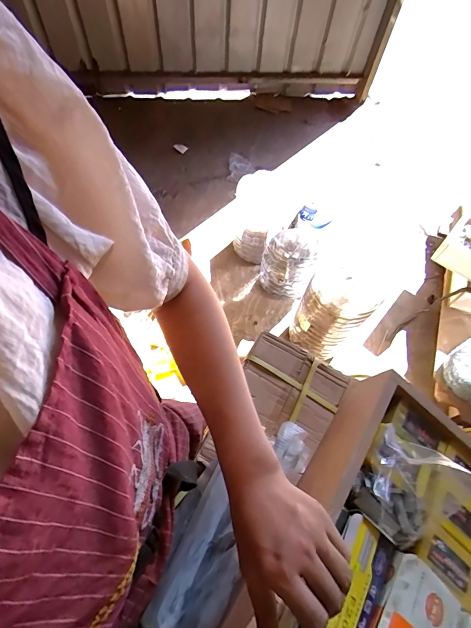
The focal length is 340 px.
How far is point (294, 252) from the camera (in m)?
1.264
